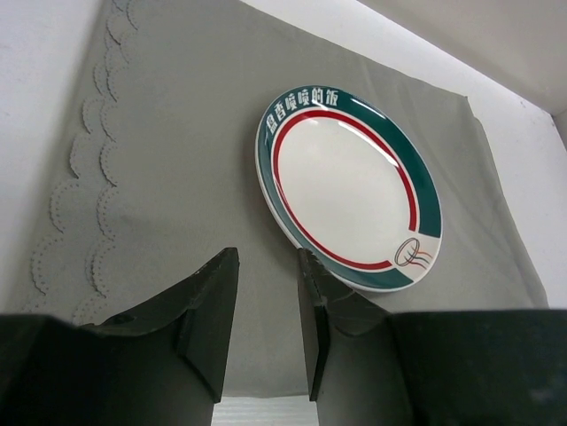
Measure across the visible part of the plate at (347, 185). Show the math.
Physical size ≈ 19.7 cm
Edges: (277, 97), (419, 279)
Size in the image = √((419 − 277)² + (279 − 97)²) = 231 px
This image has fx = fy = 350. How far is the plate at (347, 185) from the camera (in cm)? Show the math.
Depth = focal length × physical size / size in the image = 350 × 19.7 / 231 = 29.8 cm
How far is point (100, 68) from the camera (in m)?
0.240
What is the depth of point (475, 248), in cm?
38.1
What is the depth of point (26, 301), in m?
0.164
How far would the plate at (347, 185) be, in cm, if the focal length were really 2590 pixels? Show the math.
Depth = focal length × physical size / size in the image = 2590 × 19.7 / 231 = 220.9 cm
